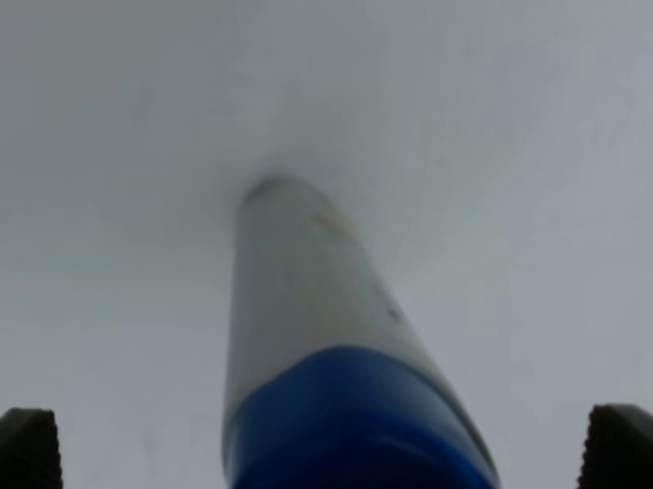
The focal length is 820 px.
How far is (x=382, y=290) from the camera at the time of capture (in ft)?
0.820

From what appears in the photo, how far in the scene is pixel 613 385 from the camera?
0.891 feet

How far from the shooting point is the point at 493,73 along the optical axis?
24.1cm

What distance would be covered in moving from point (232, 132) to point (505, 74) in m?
0.081

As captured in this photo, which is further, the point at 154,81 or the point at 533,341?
the point at 533,341

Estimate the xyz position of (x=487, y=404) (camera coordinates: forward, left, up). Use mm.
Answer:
(268, -52, -51)

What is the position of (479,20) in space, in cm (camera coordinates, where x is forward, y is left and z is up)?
(23.7, -4.4, 6.4)

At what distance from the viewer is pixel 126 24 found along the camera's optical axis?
0.742 feet

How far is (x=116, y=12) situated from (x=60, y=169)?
0.155 ft

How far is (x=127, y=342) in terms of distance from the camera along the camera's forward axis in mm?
250

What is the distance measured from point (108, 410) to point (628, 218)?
0.171 meters

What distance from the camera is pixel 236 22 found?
229 millimetres

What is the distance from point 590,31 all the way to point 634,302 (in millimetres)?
86

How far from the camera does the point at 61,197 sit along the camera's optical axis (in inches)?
9.30

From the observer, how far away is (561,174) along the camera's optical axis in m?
0.251

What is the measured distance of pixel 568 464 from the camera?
0.909 feet

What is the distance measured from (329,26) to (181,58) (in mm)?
43

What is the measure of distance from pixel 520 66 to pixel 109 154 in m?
0.122

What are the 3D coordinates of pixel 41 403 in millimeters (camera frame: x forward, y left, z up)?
(252, 88, -49)
